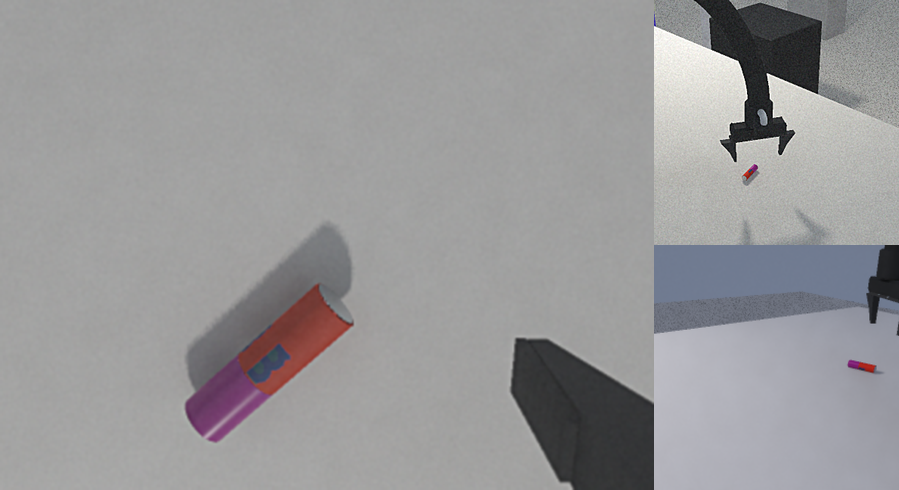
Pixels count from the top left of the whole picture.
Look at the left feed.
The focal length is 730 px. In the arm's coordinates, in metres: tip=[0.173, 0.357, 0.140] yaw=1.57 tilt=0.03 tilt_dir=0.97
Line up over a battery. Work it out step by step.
Battery: pixel (268, 363)
Going straight down, the gripper lands at: (233, 212)
Offset right in the picture ≈ 0.008 m
Offset up in the picture ≈ -0.036 m
Picture right, in the arm's axes = (cos(yaw), sin(yaw)) = (cos(1.57), sin(1.57)) = (0.001, 1.000)
Picture up, in the arm's axes = (-sin(yaw), cos(yaw)) = (-1.000, 0.001)
Move = offset right × picture right + offset up × picture up = 0.008 × (0.001, 1.000) + (-0.036) × (-1.000, 0.001) = (0.036, 0.008) m
Target = tip + move = (0.173, 0.357) + (0.036, 0.008) = (0.209, 0.365) m
Distance to move = √(0.036² + 0.008²) = 0.037 m
Lined up to begin with (within 0.02 m)? 0.037 ≥ 0.02, so no
